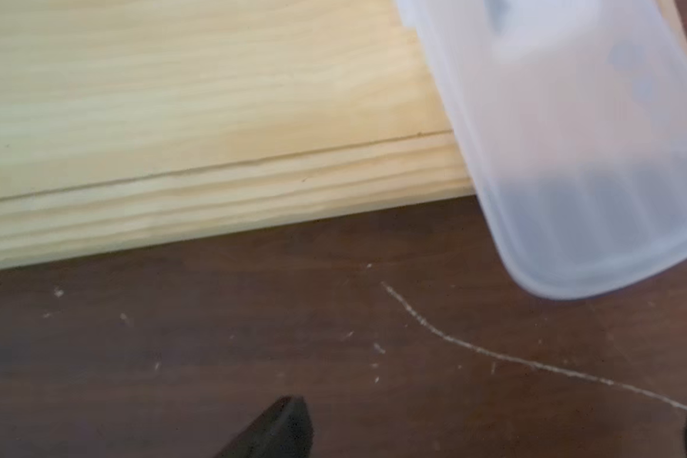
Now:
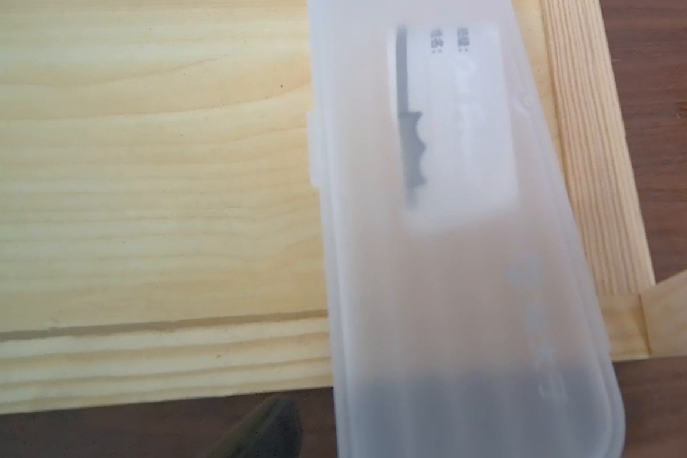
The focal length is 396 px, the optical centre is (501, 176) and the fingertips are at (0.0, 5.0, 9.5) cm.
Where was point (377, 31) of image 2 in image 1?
out of view
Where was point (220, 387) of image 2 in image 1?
[309, 205]
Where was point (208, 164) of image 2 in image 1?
[265, 28]
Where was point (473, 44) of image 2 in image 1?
out of view
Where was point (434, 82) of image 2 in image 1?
out of view
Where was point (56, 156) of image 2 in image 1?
[124, 35]
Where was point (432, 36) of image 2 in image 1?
out of view
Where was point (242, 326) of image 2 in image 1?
[320, 155]
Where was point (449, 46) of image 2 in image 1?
out of view
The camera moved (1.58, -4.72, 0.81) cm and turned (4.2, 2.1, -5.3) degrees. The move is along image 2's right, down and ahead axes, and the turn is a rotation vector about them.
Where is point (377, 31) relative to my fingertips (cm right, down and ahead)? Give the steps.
Match in image 1: out of view, so can't triangulate
Depth by eye ~ 13.9 cm
Right of the camera ~ -4.4 cm
Down from the camera ~ -4.8 cm
Offset = (right, down, depth) - fingertips = (-4.4, -4.8, 13.9) - (0.0, 5.0, 9.5) = (-4.4, -9.8, 4.4) cm
Would closing now pinch that exact spot? no
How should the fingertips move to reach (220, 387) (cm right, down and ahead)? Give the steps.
Match in image 1: (309, 205)
Lens distortion: small
Corrected for the turn = (309, 205) rotated by (-4.2, -2.1, 5.3) degrees = (286, 216)
Parallax in y = 216 - 387 = -171 px
Pixels from centre = 216 - 176 = 40 px
Depth = (focal length * move down - pixels from centre * move ahead) / parallax = (396 * (-4.72) - 40 * 0.81) / (-171) = (-1869.12 - 32.4) / (-171) = -1901.52 / (-171) = 11.1 cm
Right of the camera ~ -7.9 cm
Down from the camera ~ 5.5 cm
Offset = (right, down, depth) - fingertips = (-7.9, 5.5, 11.1) - (0.0, 5.0, 9.5) = (-7.9, 0.5, 1.6) cm
Would closing now pinch that exact spot? no
